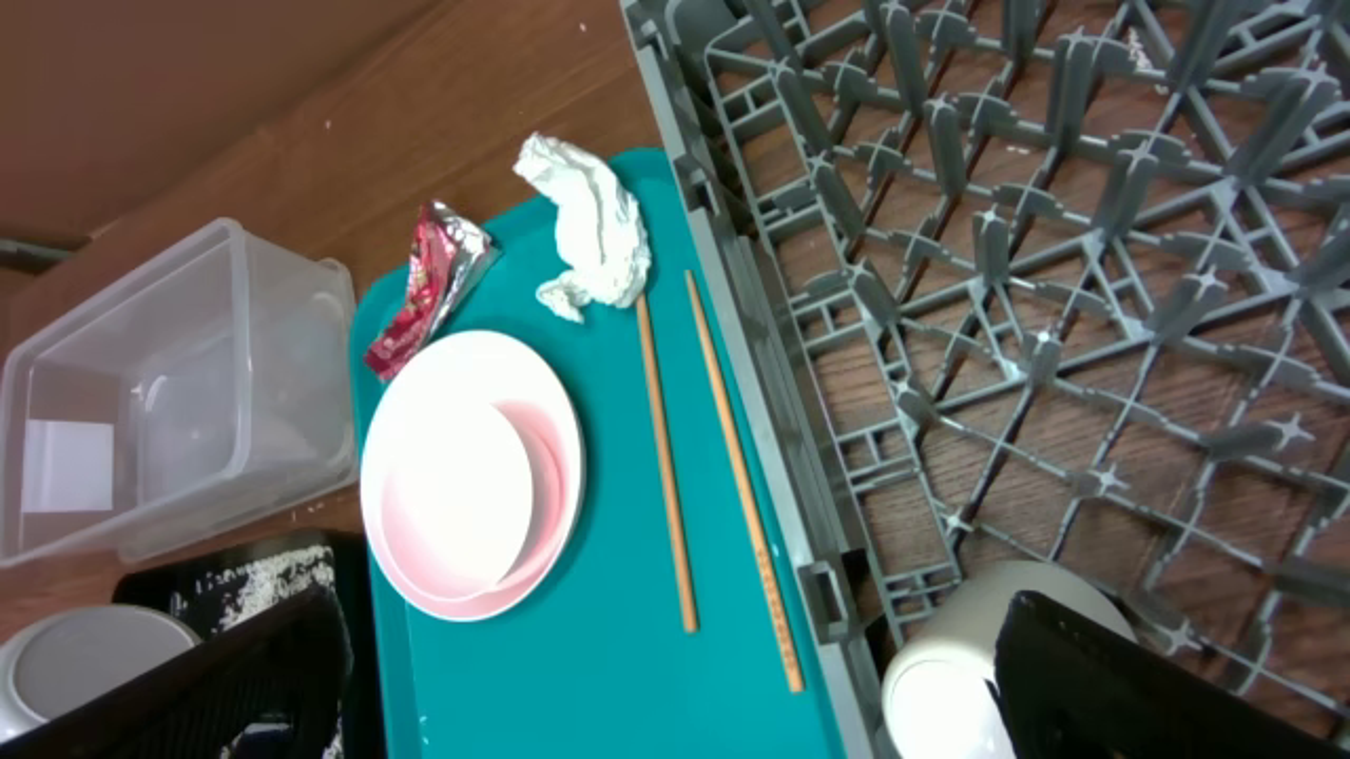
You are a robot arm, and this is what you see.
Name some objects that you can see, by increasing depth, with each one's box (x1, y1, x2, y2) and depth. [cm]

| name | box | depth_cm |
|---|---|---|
| white cup | [882, 561, 1135, 759] | 22.4 |
| gray plastic dish rack | [620, 0, 1350, 757] | 32.6 |
| white cup | [0, 605, 200, 742] | 34.1 |
| wooden chopstick | [686, 272, 804, 694] | 36.1 |
| teal tray | [350, 150, 842, 759] | 40.3 |
| crumpled white tissue | [513, 133, 652, 323] | 42.0 |
| white plate | [361, 331, 584, 622] | 44.9 |
| red snack wrapper | [365, 202, 496, 382] | 47.2 |
| black tray | [112, 529, 386, 759] | 59.3 |
| clear plastic container | [0, 219, 356, 567] | 61.8 |

